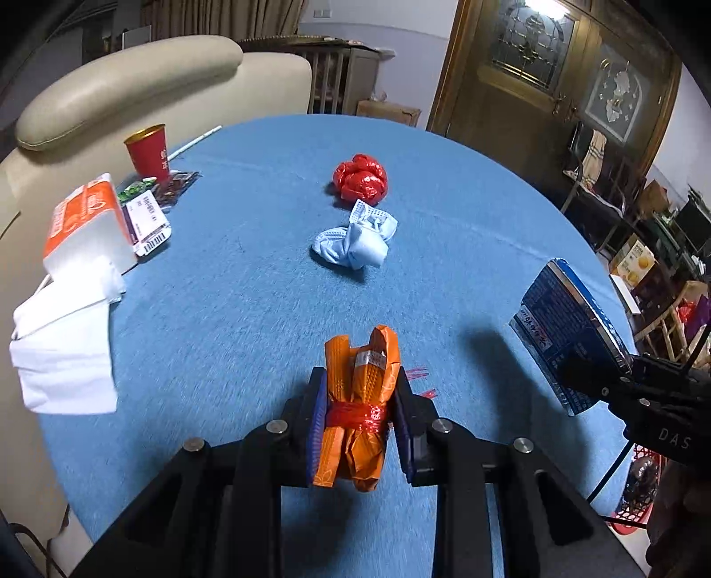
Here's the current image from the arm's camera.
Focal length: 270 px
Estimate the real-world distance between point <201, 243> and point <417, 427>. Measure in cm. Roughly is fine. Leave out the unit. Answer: 24
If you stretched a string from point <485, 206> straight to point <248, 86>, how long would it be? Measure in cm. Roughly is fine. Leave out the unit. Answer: 61
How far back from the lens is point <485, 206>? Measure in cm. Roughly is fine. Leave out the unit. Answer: 35
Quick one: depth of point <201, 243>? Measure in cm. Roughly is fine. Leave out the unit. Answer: 23
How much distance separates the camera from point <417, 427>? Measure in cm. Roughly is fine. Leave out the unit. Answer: 8
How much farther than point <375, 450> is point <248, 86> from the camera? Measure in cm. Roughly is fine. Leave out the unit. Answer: 38
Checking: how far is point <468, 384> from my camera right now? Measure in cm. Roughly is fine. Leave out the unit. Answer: 18
